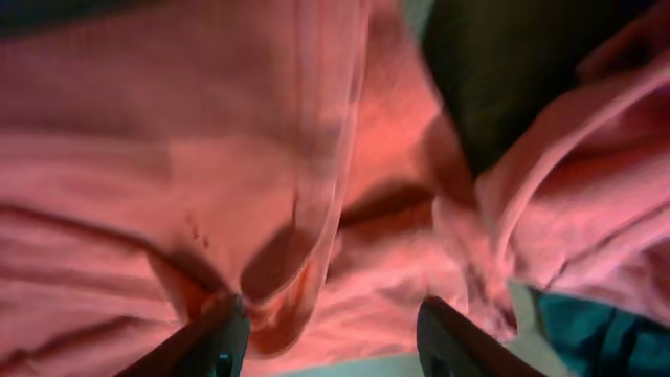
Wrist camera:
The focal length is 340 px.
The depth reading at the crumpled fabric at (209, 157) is 120 millimetres.
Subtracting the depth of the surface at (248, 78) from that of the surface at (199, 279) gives 55 millimetres.
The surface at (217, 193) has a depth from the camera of 131 millimetres.
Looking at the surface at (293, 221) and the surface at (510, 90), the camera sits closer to the surface at (510, 90).
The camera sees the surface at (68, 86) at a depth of 106 millimetres.
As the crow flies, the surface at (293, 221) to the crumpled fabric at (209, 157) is 41 millimetres.
